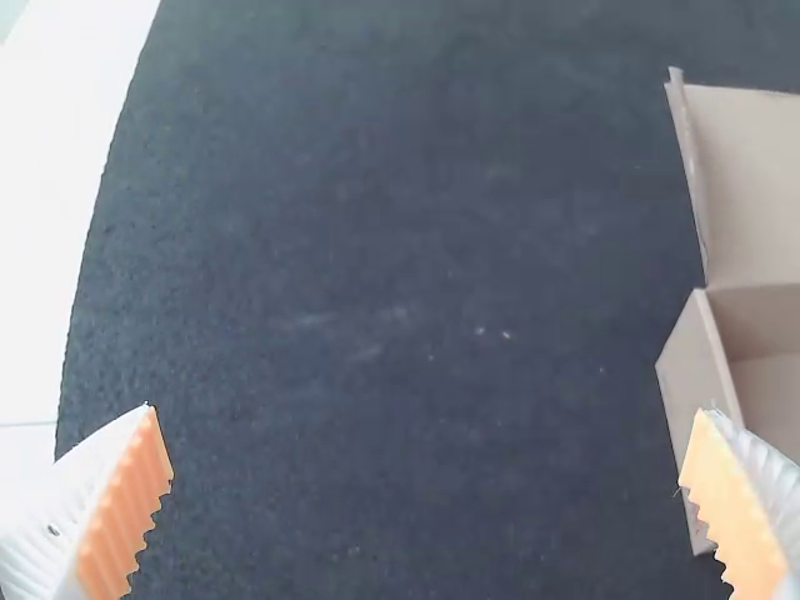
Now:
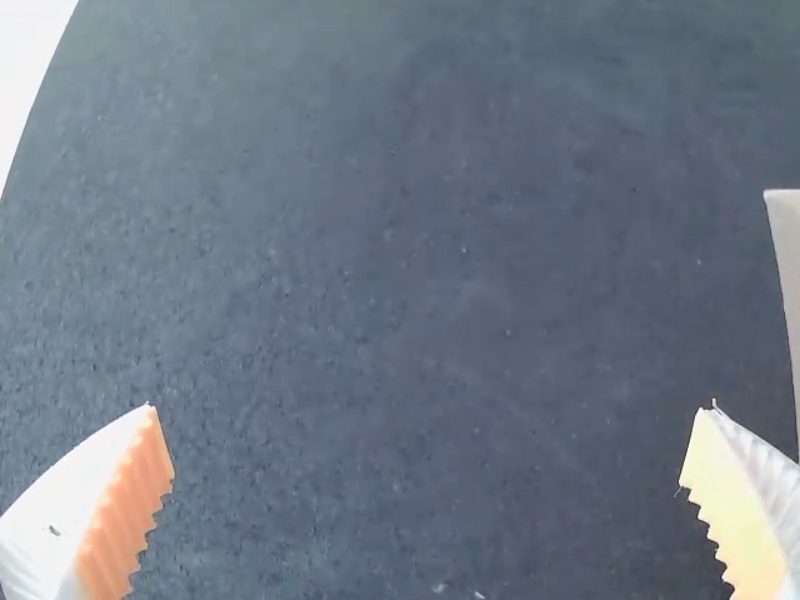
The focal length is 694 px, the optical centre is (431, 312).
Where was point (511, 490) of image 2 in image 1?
[524, 277]
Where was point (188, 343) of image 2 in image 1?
[301, 194]
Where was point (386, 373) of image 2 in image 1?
[442, 211]
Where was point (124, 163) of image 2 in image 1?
[238, 88]
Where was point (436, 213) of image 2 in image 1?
[470, 129]
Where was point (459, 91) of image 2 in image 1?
[482, 62]
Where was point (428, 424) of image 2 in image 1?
[469, 239]
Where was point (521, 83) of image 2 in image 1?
[524, 60]
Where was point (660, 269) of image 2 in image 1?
[613, 168]
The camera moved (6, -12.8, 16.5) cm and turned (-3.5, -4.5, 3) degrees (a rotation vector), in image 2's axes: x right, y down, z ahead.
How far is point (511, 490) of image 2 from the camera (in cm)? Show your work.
In image 1: (524, 277)
Lens distortion: small
Without the rotation = (524, 277) rotated by (3.5, 4.5, -3) degrees = (578, 227)
Parallax in y = 227 - 490 = -263 px
Pixels from centre = 227 - 312 = -85 px
Depth = (focal length * move down - pixels from centre * move ahead) / parallax = (694 * (-12.8) - (-85) * 16.5) / (-263) = (-8883.2 - (-1402.5)) / (-263) = -7480.7 / (-263) = 28.4 cm
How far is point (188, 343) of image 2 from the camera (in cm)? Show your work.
In image 1: (301, 194)
Lens distortion: too large to triangulate
Estimated depth ~ 32.7 cm
